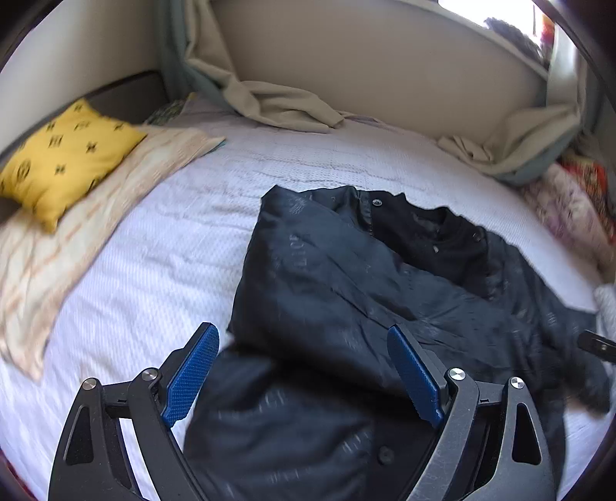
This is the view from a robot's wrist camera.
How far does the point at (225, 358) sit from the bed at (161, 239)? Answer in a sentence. I'd say 22.1 cm.
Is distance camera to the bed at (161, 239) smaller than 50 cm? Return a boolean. True
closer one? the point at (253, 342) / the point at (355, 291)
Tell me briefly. Looks like the point at (253, 342).
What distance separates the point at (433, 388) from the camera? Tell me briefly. Somewhere near 6.5 cm.
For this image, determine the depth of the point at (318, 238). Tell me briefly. Approximately 23.4 cm.
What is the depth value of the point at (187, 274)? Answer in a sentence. It's about 27.5 cm away.
